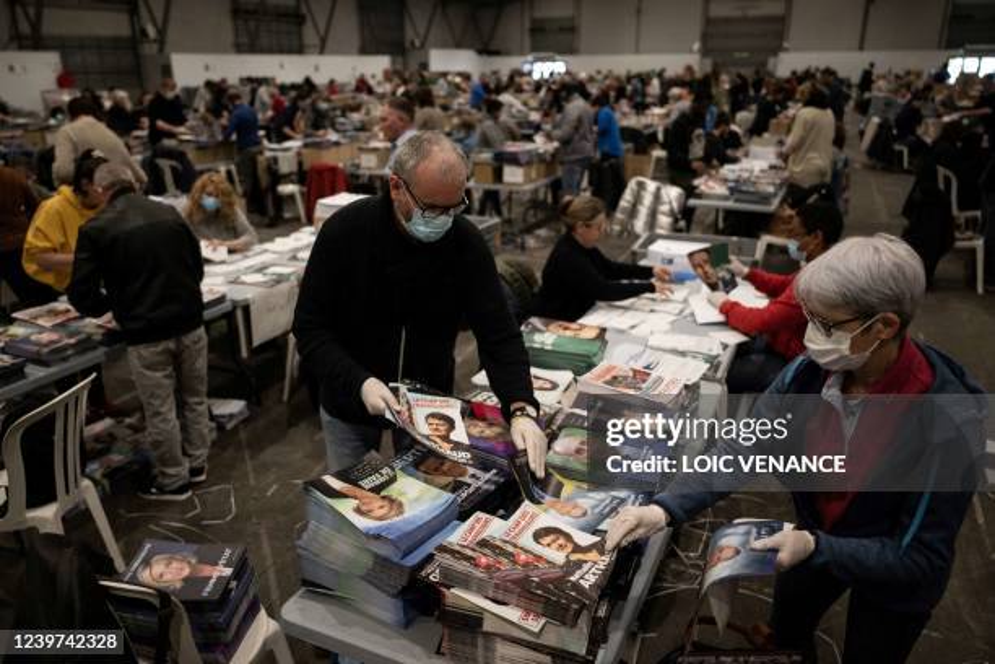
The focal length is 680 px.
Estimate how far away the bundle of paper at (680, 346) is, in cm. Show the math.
Opposite edges: (648, 339), (723, 350)
Physical span ≈ 33.6 cm
Apparent span = sqrt((723 - 648)^2 + (350 - 339)^2) = 76 px
Distance from the camera = focal length * physical span / apparent span = 680 * 33.6 / 76 = 300.6 cm
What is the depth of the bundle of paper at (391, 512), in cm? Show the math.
Opposite edges: (320, 475), (437, 533)
Physical span ≈ 27.1 cm
Apparent span = sqrt((437 - 320)^2 + (533 - 475)^2) = 131 px
Distance from the camera = focal length * physical span / apparent span = 680 * 27.1 / 131 = 140.7 cm
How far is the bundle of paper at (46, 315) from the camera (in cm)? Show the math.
Opposite edges: (16, 320), (72, 306)
Physical span ≈ 28.5 cm
Apparent span = sqrt((72 - 16)^2 + (320 - 306)^2) = 58 px
Distance from the camera = focal length * physical span / apparent span = 680 * 28.5 / 58 = 334.1 cm
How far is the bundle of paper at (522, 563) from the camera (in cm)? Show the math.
Opposite edges: (436, 546), (597, 599)
Physical span ≈ 32.8 cm
Apparent span = sqrt((597 - 436)^2 + (599 - 546)^2) = 169 px
Distance from the camera = focal length * physical span / apparent span = 680 * 32.8 / 169 = 132.0 cm
